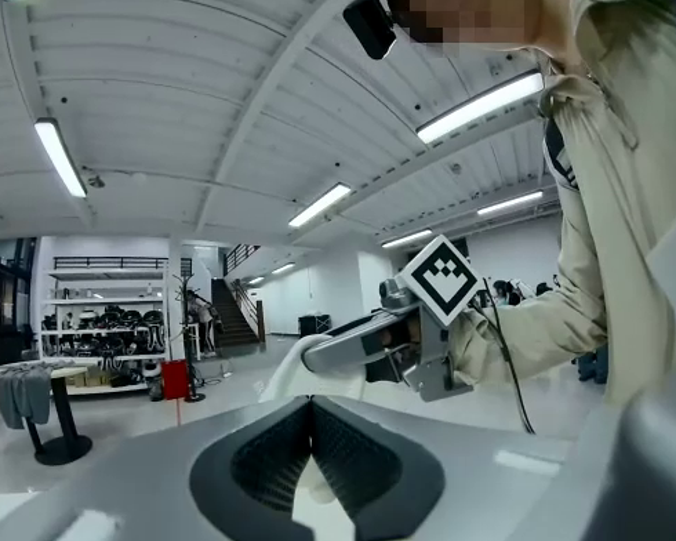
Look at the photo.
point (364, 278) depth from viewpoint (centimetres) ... 440
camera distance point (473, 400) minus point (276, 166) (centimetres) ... -62
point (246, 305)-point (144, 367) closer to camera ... point (144, 367)
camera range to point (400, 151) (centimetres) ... 233
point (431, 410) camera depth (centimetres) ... 166
